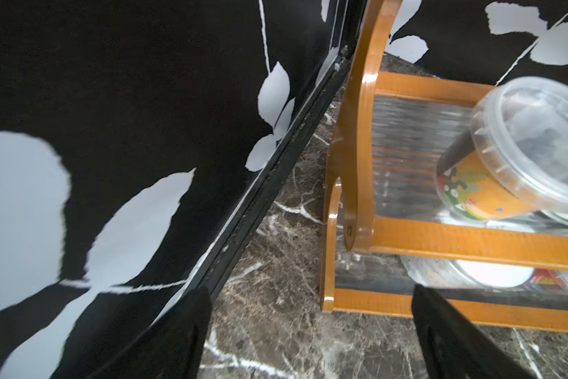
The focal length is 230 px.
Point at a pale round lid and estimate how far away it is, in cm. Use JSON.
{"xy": [498, 275], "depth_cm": 18.1}
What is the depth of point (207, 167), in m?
0.24
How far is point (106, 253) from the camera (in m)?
0.17
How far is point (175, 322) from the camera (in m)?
0.07
